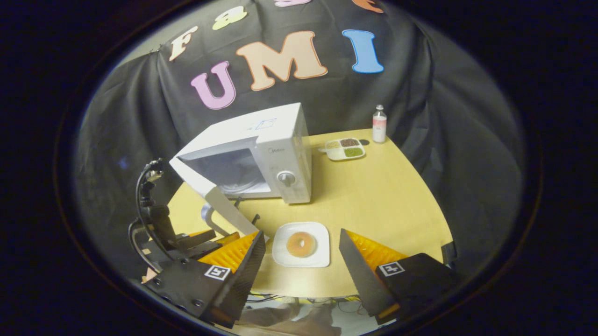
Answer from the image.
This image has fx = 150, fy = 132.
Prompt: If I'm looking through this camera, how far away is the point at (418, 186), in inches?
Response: about 14 inches

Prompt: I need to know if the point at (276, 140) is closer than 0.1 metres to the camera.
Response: no

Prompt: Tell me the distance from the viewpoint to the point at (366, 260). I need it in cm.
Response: about 8 centimetres

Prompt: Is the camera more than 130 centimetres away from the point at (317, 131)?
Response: no

